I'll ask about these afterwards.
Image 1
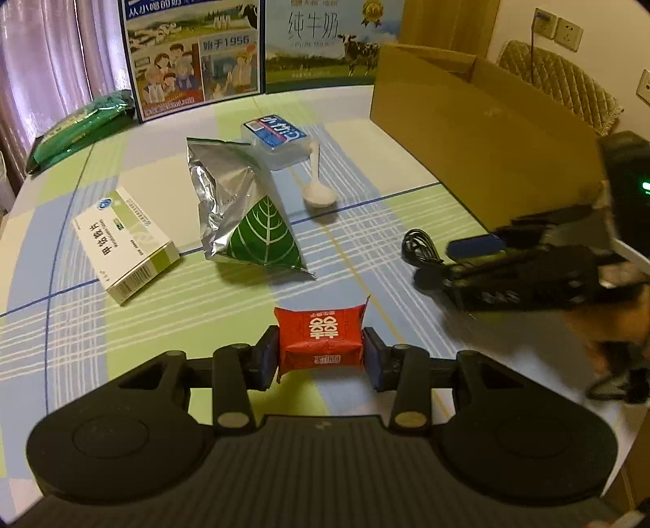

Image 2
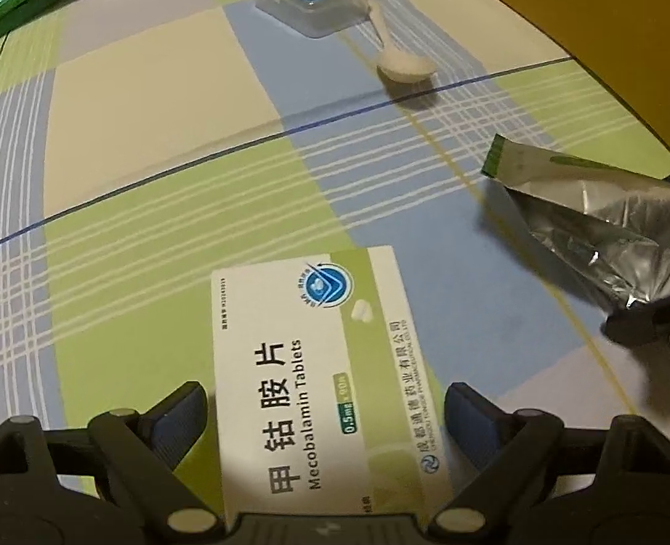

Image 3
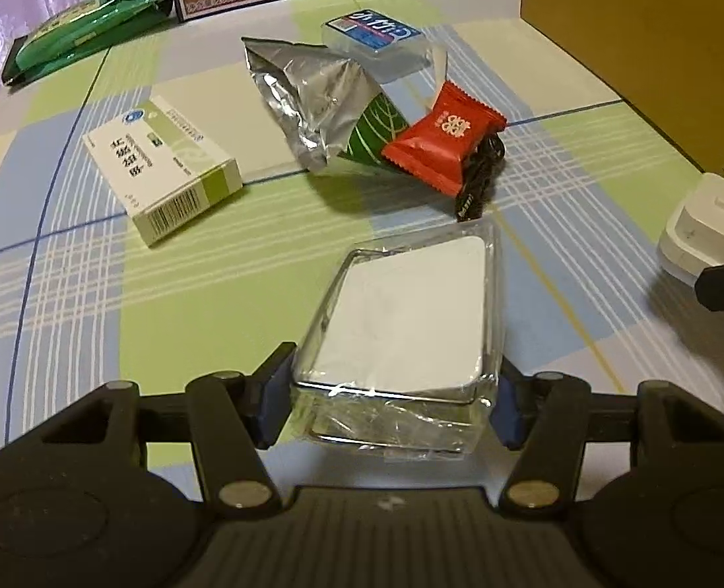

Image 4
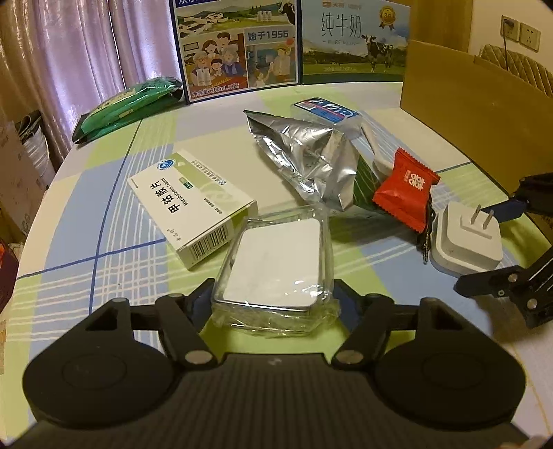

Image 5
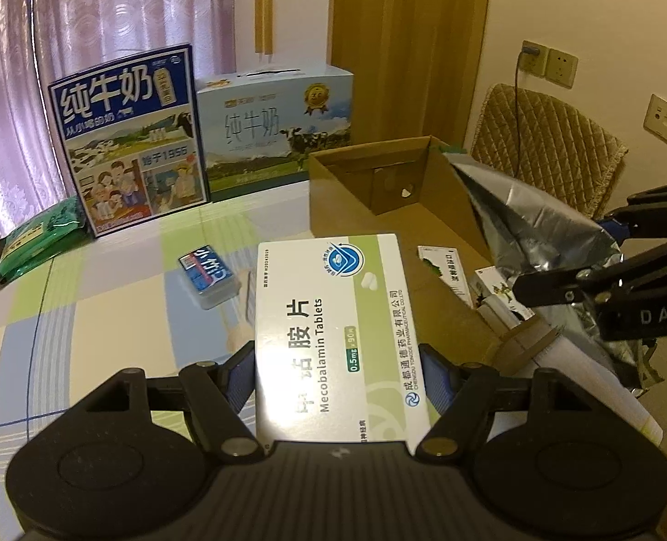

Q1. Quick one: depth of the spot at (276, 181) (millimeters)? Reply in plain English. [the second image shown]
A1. It's 228 mm away.

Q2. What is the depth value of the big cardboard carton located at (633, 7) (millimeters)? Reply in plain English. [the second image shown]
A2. 217 mm, roughly.

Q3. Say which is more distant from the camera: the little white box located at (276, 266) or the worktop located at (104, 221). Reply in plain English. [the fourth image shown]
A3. the worktop

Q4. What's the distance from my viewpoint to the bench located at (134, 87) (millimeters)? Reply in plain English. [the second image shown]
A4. It's roughly 271 mm from the lens.

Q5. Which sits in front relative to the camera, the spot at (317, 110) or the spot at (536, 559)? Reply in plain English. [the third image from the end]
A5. The spot at (536, 559) is in front.

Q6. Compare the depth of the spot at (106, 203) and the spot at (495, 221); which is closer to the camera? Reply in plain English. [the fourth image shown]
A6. It looks like the spot at (495, 221) is nearer.

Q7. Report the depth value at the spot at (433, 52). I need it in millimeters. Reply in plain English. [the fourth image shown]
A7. About 256 mm from the camera.

